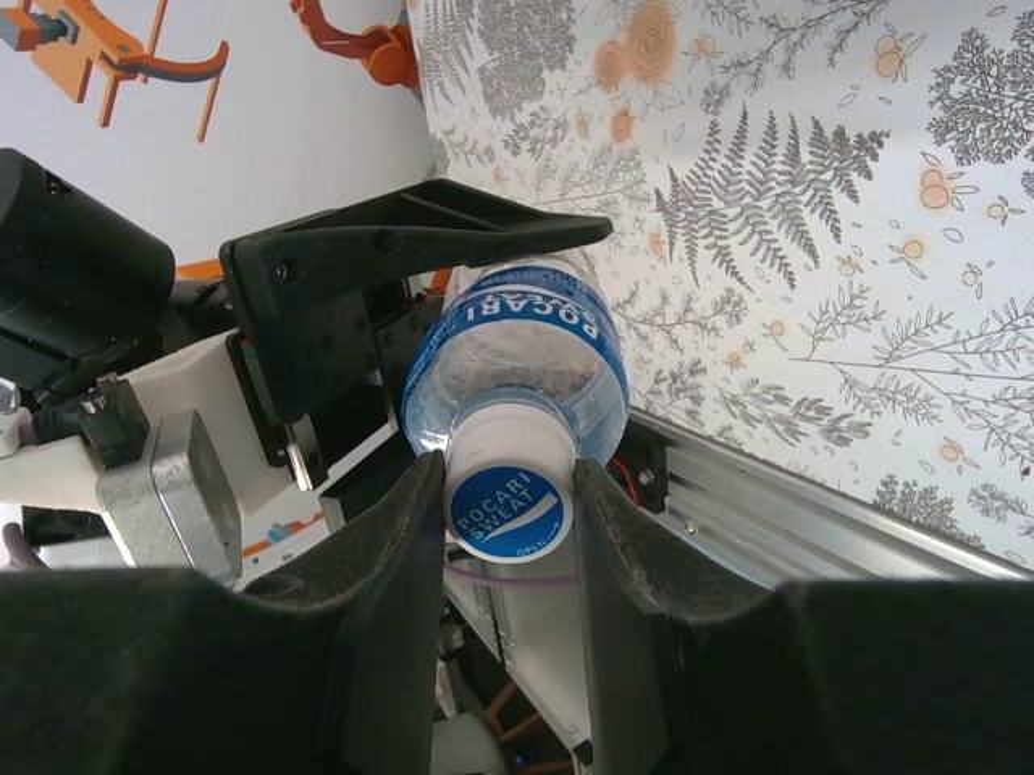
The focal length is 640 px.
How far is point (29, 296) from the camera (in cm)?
21.1
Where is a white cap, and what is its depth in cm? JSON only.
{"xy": [511, 451], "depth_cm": 13.0}
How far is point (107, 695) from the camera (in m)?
0.032
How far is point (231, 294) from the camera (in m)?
0.191
